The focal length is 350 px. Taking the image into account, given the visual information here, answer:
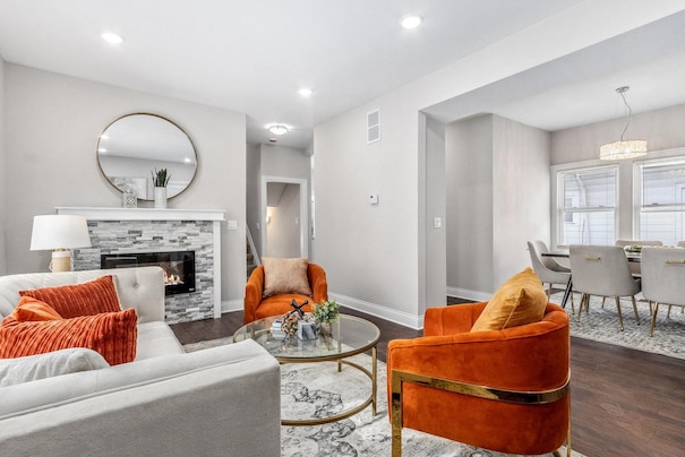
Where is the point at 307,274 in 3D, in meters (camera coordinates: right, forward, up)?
(-0.35, 3.58, -0.47)

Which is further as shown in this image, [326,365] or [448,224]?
[448,224]

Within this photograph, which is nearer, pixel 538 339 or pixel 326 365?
pixel 538 339

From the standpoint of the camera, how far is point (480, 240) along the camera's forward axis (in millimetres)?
5198

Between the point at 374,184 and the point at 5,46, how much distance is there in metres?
3.65

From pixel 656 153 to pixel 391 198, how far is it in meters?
4.11

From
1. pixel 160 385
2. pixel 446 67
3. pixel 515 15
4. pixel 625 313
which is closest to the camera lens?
pixel 160 385

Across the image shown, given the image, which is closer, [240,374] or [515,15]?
[240,374]

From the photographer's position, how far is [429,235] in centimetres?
387

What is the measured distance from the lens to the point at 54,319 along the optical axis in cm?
142

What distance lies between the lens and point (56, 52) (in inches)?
124

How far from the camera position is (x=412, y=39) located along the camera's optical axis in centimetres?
289

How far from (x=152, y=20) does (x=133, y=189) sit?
6.37 feet

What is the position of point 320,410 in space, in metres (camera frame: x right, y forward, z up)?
(-0.12, 2.04, -1.05)

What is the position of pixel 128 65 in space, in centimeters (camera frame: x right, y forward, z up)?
(-202, 335, 155)

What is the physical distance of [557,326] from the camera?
4.28ft

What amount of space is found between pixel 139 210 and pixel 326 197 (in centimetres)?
236

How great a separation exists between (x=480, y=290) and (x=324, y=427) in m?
3.89

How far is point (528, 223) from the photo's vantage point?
568cm

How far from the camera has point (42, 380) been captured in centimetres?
83

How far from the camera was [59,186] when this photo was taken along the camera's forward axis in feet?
11.8

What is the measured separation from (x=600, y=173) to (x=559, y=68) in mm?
3938

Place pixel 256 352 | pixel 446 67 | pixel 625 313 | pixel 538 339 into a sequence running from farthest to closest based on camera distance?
pixel 625 313
pixel 446 67
pixel 538 339
pixel 256 352
